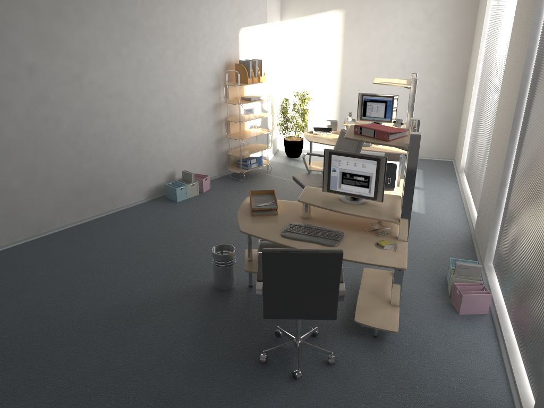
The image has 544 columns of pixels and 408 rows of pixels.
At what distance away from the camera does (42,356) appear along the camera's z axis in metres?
3.48

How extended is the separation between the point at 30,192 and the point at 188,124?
2210 mm

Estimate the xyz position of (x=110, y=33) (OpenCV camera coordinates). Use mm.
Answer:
(-1812, -1907, 5276)

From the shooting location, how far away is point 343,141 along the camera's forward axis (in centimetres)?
544

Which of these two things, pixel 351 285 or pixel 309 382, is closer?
pixel 309 382

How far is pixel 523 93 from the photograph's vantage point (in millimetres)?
3964

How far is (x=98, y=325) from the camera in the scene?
382 cm

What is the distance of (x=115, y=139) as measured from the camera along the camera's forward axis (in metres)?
5.67

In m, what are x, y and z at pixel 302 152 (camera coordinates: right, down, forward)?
(0.53, -0.90, 8.26)

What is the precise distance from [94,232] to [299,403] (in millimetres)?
3340

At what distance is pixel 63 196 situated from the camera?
537 centimetres

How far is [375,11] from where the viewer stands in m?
7.30

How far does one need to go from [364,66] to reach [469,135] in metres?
2.01

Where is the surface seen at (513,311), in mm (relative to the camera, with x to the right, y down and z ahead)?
(1880, 838, 3669)

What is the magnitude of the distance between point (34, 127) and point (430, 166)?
5698mm

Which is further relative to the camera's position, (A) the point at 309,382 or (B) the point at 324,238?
(B) the point at 324,238

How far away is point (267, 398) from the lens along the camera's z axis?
3.11 m

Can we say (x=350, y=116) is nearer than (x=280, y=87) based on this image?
Yes

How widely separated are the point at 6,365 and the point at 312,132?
4.63 meters

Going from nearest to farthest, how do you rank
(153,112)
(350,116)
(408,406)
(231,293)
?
(408,406)
(231,293)
(153,112)
(350,116)

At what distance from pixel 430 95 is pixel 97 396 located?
6505mm

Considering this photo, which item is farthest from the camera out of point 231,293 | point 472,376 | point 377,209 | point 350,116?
point 350,116

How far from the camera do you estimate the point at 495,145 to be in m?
4.66
